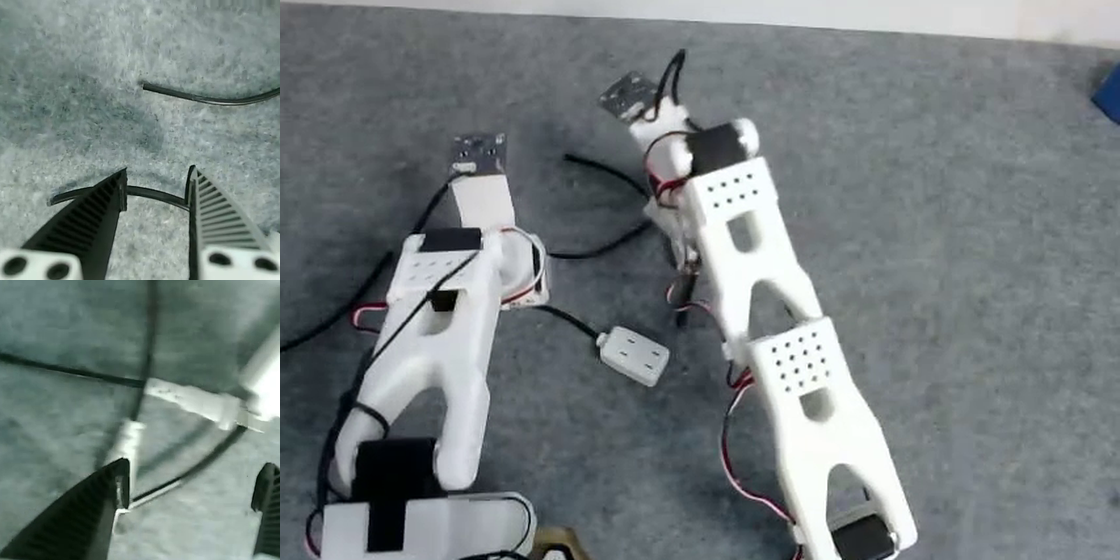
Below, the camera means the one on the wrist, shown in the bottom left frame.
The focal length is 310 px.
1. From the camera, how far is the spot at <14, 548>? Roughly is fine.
The camera is 0.08 m from the spot at <14, 548>.
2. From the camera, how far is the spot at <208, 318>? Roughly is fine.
The camera is 0.14 m from the spot at <208, 318>.
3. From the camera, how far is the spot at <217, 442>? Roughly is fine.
The camera is 0.16 m from the spot at <217, 442>.
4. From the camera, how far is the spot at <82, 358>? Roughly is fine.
The camera is 0.14 m from the spot at <82, 358>.
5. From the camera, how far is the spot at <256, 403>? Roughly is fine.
The camera is 0.14 m from the spot at <256, 403>.
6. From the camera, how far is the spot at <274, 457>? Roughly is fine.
The camera is 0.16 m from the spot at <274, 457>.
